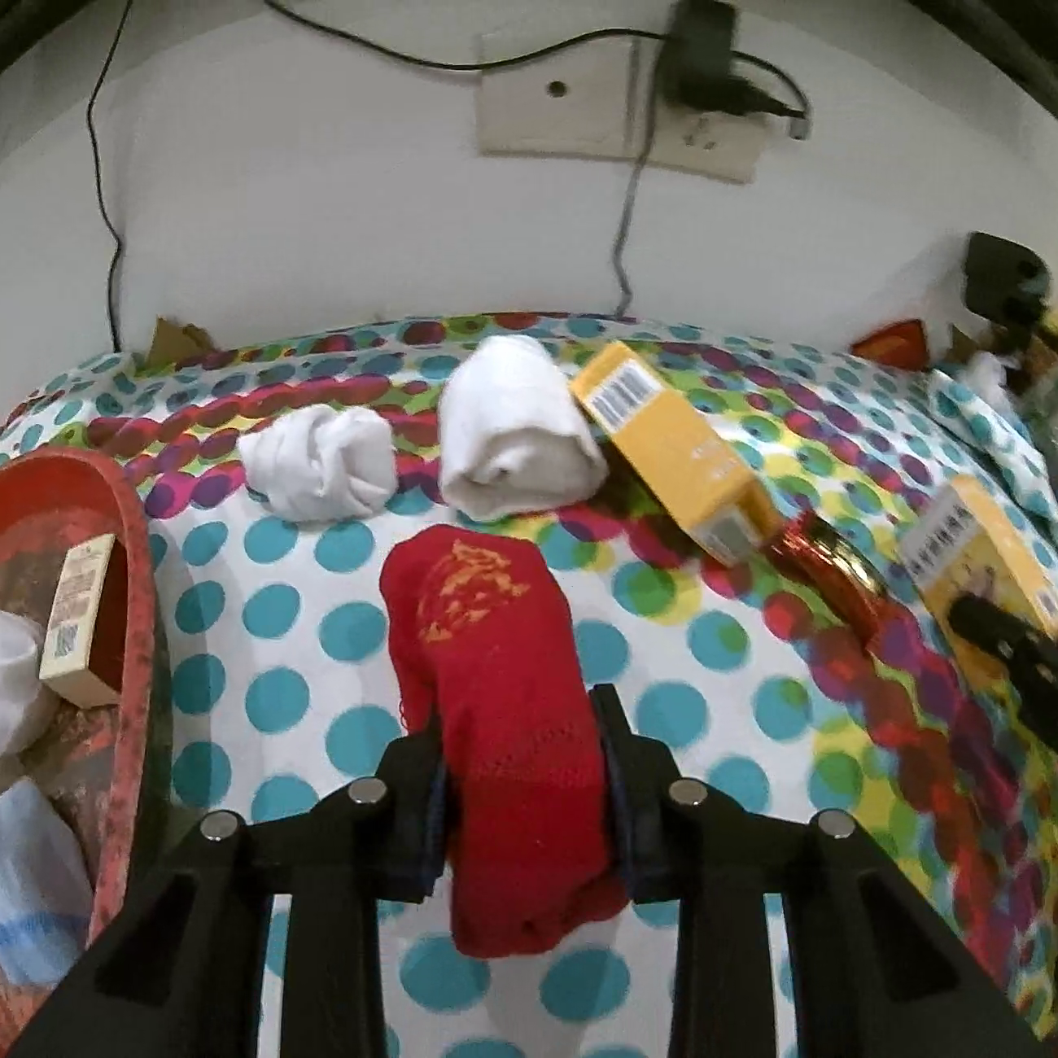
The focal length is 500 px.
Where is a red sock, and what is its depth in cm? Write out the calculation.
Position in the image: (501, 699)
Endpoints: (442, 750), (594, 714)
Size in the image = sqrt((594 - 442)^2 + (750 - 714)^2) = 156 px
Physical size: about 2.9 cm
Distance from the camera = focal length * physical size / size in the image = 500 * 2.9 / 156 = 9.3 cm
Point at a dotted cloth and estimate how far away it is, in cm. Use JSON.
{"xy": [273, 585], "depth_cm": 15.8}
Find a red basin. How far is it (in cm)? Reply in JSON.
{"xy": [137, 567], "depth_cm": 11.8}
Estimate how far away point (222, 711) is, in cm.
12.9
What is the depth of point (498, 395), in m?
0.155
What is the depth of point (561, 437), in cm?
15.2
